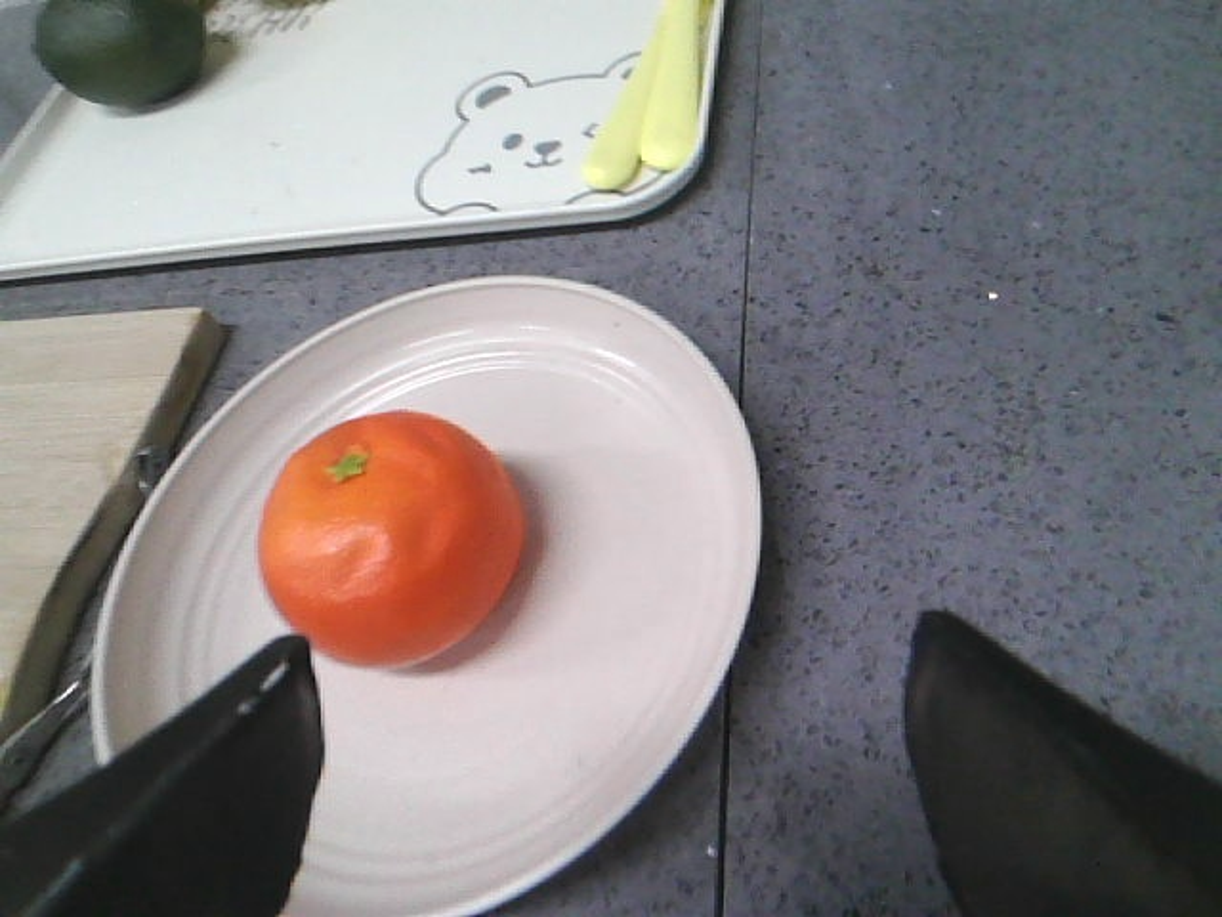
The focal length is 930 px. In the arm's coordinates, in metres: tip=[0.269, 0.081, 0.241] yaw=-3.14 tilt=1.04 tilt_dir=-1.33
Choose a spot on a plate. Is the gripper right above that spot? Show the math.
Plate: pixel (482, 763)
Going straight down, the gripper lands at: (833, 885)
Error right in the image ≈ -0.085 m
Error up in the image ≈ 0.036 m
Image right, in the arm's axes = (cos(yaw), sin(yaw)) = (cos(-3.14), sin(-3.14)) = (-1.000, -0.002)
Image up, in the arm's axes = (-sin(yaw), cos(yaw)) = (0.002, -1.000)
Move = error right * image right + error up * image up = -0.085 * (-1.000, -0.002) + 0.036 * (0.002, -1.000) = (0.085, -0.036) m
Goal = tip + move = (0.269, 0.081) + (0.085, -0.036) = (0.354, 0.045) m
Length of the move = sqrt(0.085^2 + (-0.036)^2) = 0.092 m
Lined up (within 0.02 m)? 0.092 >= 0.02, so no
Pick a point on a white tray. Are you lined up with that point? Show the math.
White tray: pixel (340, 123)
Going straight down, the gripper lands at: (833, 885)
Error right in the image ≈ -0.176 m
Error up in the image ≈ 0.348 m
Image right, in the arm's axes = (cos(yaw), sin(yaw)) = (cos(-3.14), sin(-3.14)) = (-1.000, -0.002)
Image up, in the arm's axes = (-sin(yaw), cos(yaw)) = (0.002, -1.000)
Move = error right * image right + error up * image up = -0.176 * (-1.000, -0.002) + 0.348 * (0.002, -1.000) = (0.177, -0.348) m
Goal = tip + move = (0.269, 0.081) + (0.177, -0.348) = (0.446, -0.267) m
Length of the move = sqrt(0.177^2 + (-0.348)^2) = 0.390 m
Lined up (within 0.02 m)? 0.390 >= 0.02, so no
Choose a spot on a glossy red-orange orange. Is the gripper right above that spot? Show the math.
Glossy red-orange orange: pixel (392, 530)
Going straight down, the gripper lands at: (833, 885)
Error right in the image ≈ -0.084 m
Error up in the image ≈ 0.078 m
Image right, in the arm's axes = (cos(yaw), sin(yaw)) = (cos(-3.14), sin(-3.14)) = (-1.000, -0.002)
Image up, in the arm's axes = (-sin(yaw), cos(yaw)) = (0.002, -1.000)
Move = error right * image right + error up * image up = -0.084 * (-1.000, -0.002) + 0.078 * (0.002, -1.000) = (0.084, -0.078) m
Goal = tip + move = (0.269, 0.081) + (0.084, -0.078) = (0.353, 0.003) m
Length of the move = sqrt(0.084^2 + (-0.078)^2) = 0.115 m
Lined up (within 0.02 m)? 0.115 >= 0.02, so no
